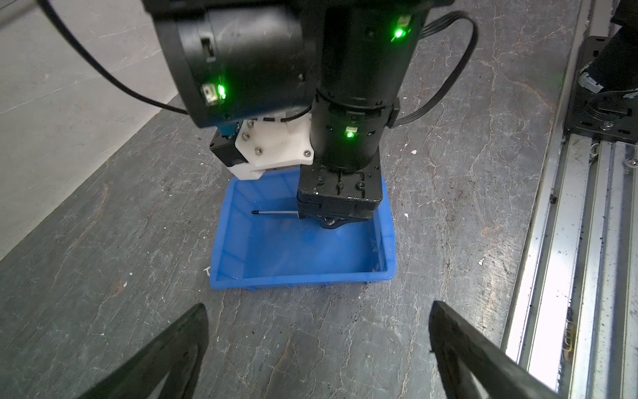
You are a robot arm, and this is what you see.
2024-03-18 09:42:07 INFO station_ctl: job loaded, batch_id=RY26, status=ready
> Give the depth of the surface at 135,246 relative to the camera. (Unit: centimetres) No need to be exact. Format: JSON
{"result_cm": 35}
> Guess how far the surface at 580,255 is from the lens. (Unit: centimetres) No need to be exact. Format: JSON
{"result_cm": 24}
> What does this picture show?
It shows a black robot arm reaching into a shallow blue bin on a scuffed grey surface, seen from above.
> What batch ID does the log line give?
The batch ID is RY26.
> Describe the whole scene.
A black robot arm with small glowing green lights reaches down over a blue plastic bin on a worn, dark grey surface. A thin rod-like object with a dark tip lies in the bin, partly hidden by the arm. Metal rails run along the right side, and two dark gripper fingers show at the bottom edge.
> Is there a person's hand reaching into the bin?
No, there is no person's hand in view.
